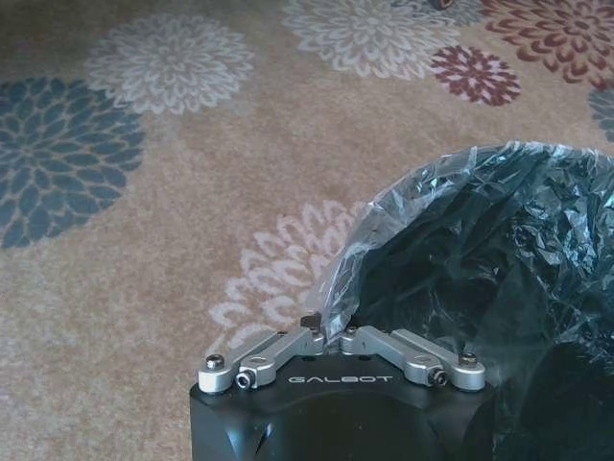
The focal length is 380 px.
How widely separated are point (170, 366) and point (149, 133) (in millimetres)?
417

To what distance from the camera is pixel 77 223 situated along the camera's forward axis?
0.573 m

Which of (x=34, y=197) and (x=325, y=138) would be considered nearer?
(x=34, y=197)

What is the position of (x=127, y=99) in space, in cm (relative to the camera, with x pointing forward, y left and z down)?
(71.3, 34.5, -25.9)

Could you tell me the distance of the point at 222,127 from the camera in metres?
0.703

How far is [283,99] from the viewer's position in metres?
0.761

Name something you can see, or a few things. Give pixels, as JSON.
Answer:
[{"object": "thin plastic bag liner", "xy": [385, 217]}]

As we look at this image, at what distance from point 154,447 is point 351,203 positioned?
0.447 metres

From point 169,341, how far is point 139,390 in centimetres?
6.7

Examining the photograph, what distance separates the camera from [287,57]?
2.721 feet

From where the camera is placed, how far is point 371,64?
84.9cm

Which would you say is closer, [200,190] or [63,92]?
[200,190]

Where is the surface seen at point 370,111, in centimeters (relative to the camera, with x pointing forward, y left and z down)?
(76.9, -12.7, -25.3)

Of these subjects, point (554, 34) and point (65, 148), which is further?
point (554, 34)

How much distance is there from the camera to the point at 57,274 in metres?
0.530

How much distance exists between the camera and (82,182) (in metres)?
0.610

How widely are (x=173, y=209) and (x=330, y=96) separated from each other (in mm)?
400

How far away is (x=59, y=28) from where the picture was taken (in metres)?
0.796
